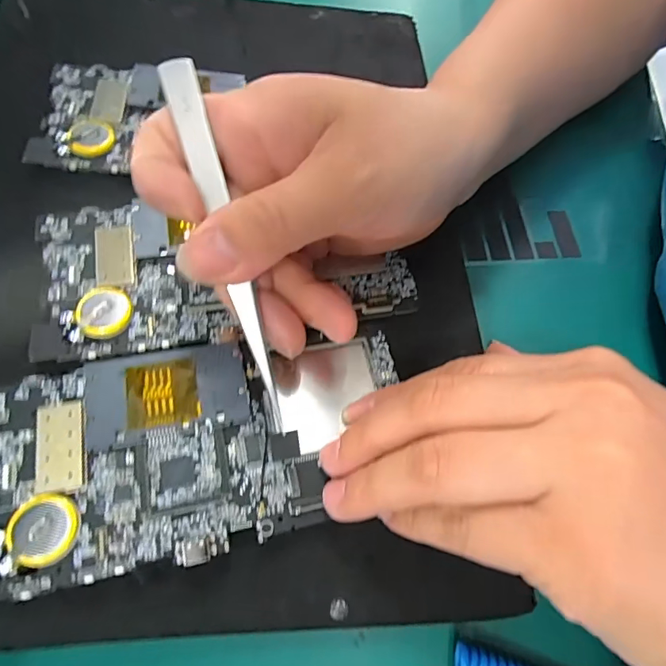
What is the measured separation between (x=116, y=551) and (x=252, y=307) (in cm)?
9.1

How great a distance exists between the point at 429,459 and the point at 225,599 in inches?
3.52

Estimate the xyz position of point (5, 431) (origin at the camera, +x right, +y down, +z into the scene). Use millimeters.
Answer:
(-115, 35, 161)

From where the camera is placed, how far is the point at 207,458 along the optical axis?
166 millimetres

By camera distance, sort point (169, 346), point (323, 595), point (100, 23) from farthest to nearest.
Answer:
1. point (100, 23)
2. point (169, 346)
3. point (323, 595)

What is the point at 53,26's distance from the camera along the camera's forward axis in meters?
0.272

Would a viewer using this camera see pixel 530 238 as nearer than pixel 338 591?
No

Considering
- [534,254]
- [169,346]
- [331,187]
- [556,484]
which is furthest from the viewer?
[534,254]

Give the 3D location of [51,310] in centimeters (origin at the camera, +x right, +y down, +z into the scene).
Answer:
(-11.1, -0.9, 18.0)

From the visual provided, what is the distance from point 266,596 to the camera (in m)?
0.159

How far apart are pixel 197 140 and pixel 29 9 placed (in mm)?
221

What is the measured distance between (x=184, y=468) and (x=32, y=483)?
0.160 ft

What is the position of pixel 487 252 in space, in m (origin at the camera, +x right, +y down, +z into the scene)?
(0.079, -0.041, 0.235)

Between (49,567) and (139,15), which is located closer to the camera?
(49,567)

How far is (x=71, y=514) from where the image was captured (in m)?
0.152

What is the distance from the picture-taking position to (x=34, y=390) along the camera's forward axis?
16.9 centimetres

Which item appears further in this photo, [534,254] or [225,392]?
[534,254]

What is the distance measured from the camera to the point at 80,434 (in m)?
0.161

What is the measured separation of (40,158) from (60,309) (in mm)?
79

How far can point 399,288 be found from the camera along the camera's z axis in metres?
0.209

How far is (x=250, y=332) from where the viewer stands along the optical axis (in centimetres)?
15.4

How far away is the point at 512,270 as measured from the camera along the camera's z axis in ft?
0.762

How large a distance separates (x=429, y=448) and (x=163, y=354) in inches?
4.23
